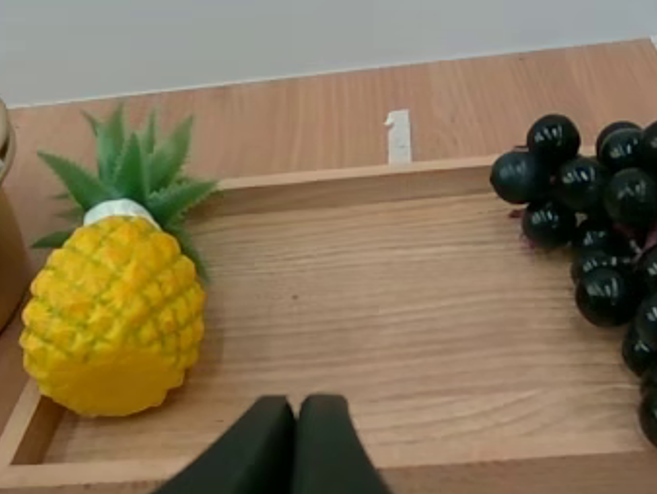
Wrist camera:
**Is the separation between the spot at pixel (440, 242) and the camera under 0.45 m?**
Yes

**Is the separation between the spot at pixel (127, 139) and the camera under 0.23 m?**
No

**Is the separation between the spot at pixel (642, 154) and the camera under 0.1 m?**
No

